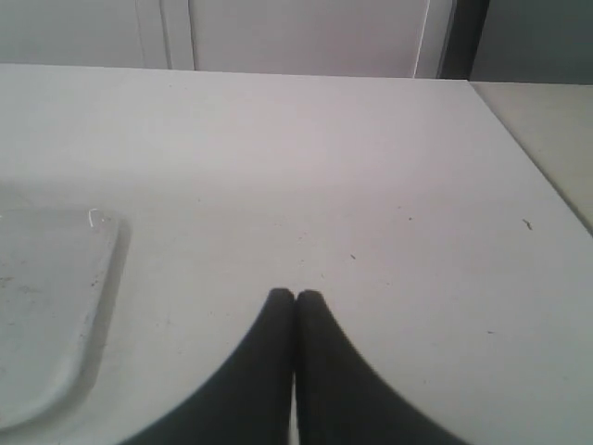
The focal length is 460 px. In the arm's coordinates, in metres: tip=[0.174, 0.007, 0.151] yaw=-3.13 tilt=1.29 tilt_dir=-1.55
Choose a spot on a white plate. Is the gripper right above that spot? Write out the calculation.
White plate: at (54, 250)
Going straight down, the gripper lands: below the image
Error right in the image ~ -0.192 m
Error up in the image ~ 0.194 m
Image right, in the arm's axes = (cos(yaw), sin(yaw)) = (cos(-3.13), sin(-3.13)) = (-1.000, -0.012)
Image up, in the arm's axes = (-sin(yaw), cos(yaw)) = (0.012, -1.000)
Move = error right * image right + error up * image up = -0.192 * (-1.000, -0.012) + 0.194 * (0.012, -1.000) = (0.194, -0.192) m
Goal = tip + move = (0.174, 0.007) + (0.194, -0.192) = (0.368, -0.185) m
Length of the move = sqrt(0.194**2 + (-0.192)**2) = 0.273 m
Lined up (within 0.02 m)? 0.273 >= 0.02, so no
